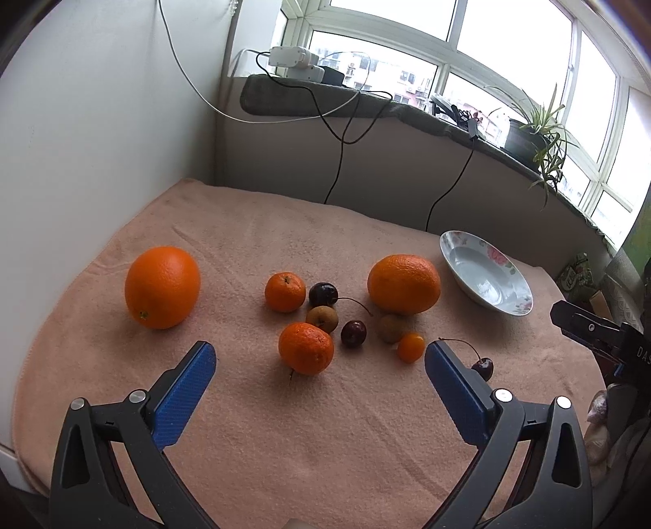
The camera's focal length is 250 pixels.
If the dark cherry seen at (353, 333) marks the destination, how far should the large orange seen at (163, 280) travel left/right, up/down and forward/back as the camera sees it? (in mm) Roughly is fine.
146 right, then 46 down, then 43 forward

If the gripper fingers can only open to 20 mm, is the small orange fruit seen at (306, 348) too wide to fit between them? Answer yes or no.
Yes

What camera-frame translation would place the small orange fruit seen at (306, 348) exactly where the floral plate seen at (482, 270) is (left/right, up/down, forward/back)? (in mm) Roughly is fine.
276 right, then 51 up, then 186 forward

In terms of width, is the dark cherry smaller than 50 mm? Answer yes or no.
Yes

